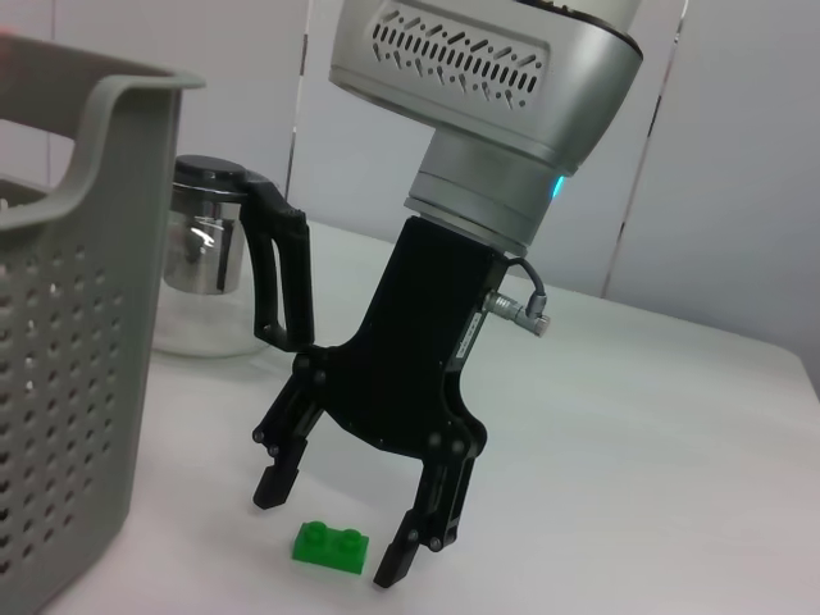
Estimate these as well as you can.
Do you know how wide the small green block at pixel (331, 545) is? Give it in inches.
Around 0.7 inches

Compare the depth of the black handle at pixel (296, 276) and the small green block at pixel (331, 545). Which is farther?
The black handle

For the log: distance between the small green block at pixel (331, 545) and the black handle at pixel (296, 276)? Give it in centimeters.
Around 19.2 centimeters

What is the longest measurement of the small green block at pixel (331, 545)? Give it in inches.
Around 1.2 inches

